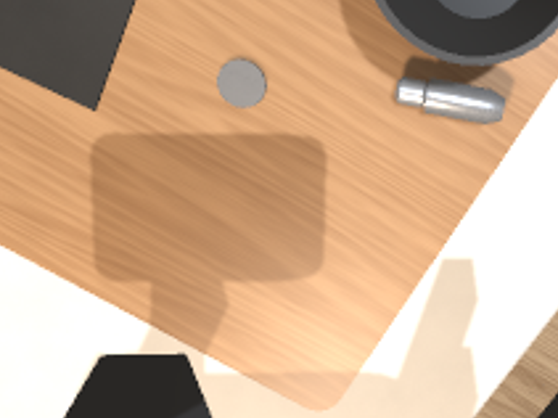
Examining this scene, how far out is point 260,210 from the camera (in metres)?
0.355

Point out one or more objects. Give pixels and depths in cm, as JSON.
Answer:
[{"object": "plug", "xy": [450, 99], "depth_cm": 29.6}, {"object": "coin", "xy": [241, 83], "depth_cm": 33.6}]

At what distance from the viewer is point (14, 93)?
371mm

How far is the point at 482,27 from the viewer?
274mm

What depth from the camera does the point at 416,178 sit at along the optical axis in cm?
32.8
